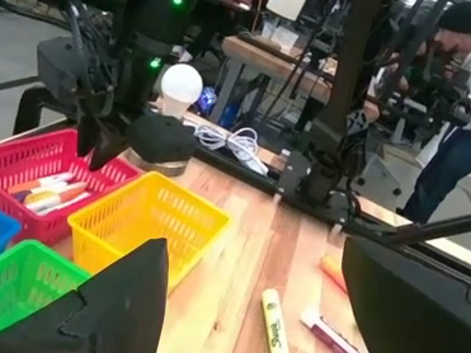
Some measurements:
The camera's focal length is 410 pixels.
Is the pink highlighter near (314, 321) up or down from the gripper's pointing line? Down.
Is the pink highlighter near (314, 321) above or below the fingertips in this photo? Below.
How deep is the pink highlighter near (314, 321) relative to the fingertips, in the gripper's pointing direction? Roughly 10.5 in.
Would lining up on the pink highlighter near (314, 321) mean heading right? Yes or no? yes
